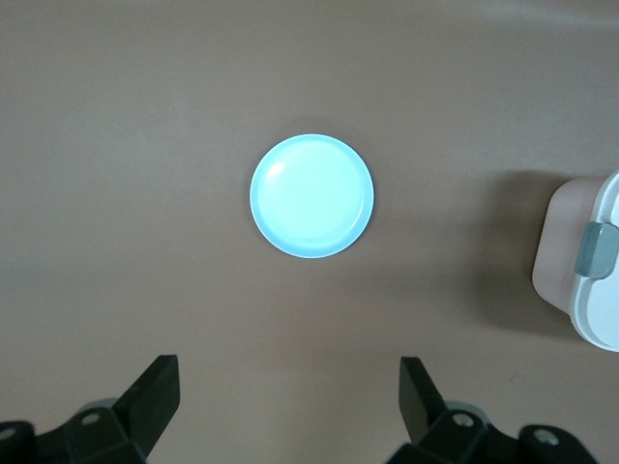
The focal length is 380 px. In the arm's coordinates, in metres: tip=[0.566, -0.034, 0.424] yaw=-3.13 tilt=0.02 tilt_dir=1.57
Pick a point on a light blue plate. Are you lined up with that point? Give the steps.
Light blue plate: pixel (312, 188)
Spot straight below the gripper: (306, 248)
Offset right in the image ≈ 0.012 m
Offset up in the image ≈ 0.092 m
Image right, in the arm's axes = (cos(yaw), sin(yaw)) = (cos(-3.13), sin(-3.13)) = (-1.000, -0.012)
Image up, in the arm's axes = (-sin(yaw), cos(yaw)) = (0.012, -1.000)
Move = offset right × image right + offset up × image up = 0.012 × (-1.000, -0.012) + 0.092 × (0.012, -1.000) = (-0.011, -0.092) m
Goal = tip + move = (0.566, -0.034) + (-0.011, -0.092) = (0.555, -0.126) m
Length of the move = √((-0.011)² + (-0.092)²) = 0.093 m
Lined up (within 0.02 m)? 0.093 ≥ 0.02, so no
